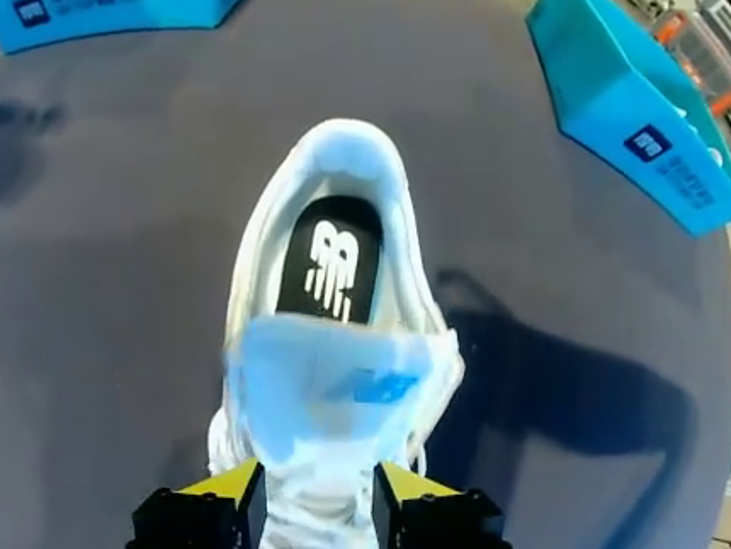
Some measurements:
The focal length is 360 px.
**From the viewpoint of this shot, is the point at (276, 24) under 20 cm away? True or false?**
False.

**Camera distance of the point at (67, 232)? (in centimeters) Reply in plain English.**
The depth is 21.1 cm.

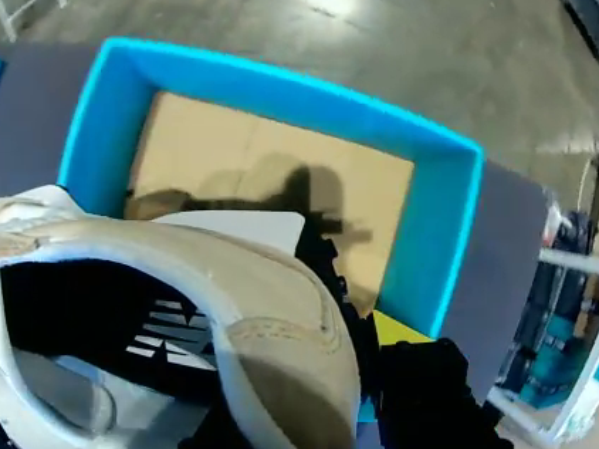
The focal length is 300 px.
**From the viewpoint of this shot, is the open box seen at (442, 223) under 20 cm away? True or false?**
False.

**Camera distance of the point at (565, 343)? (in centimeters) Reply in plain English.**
The depth is 81.3 cm.

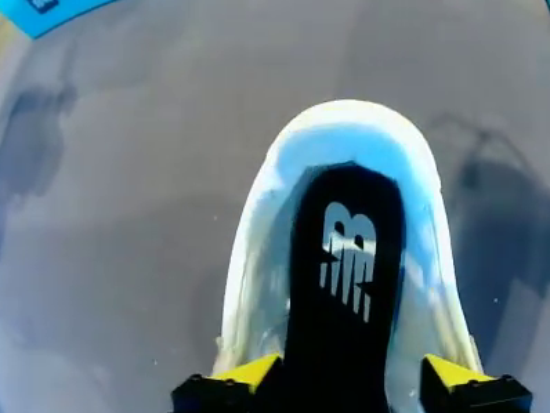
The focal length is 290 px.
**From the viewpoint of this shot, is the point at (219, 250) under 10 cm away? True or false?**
False.

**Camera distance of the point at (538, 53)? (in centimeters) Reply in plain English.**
The depth is 18.3 cm.

